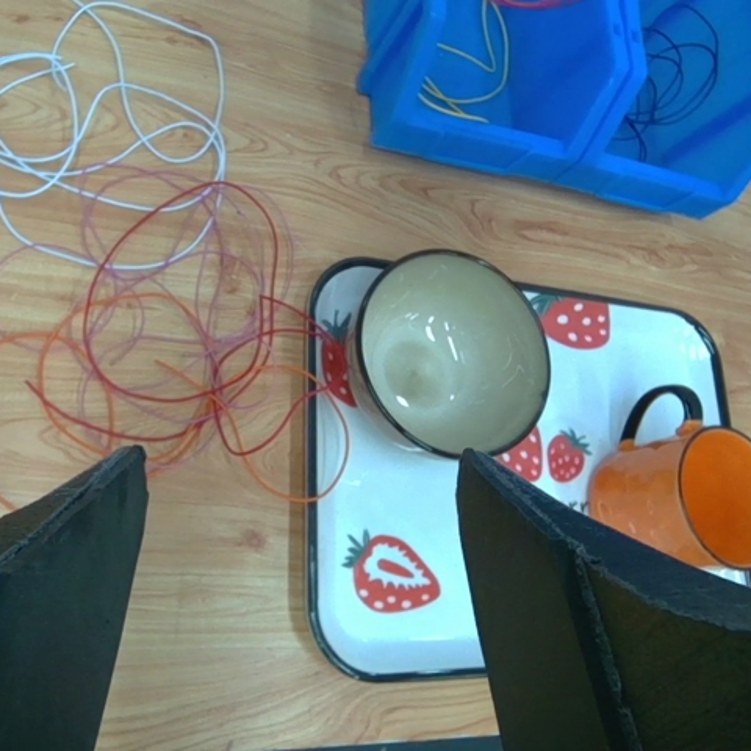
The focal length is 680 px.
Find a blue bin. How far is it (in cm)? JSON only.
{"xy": [574, 77], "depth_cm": 48.5}
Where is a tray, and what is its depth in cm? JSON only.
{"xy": [395, 634], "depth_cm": 41.3}
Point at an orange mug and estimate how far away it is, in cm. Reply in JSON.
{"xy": [659, 499], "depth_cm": 42.1}
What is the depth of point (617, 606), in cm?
7.3
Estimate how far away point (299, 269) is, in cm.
45.6
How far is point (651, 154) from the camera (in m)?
0.599
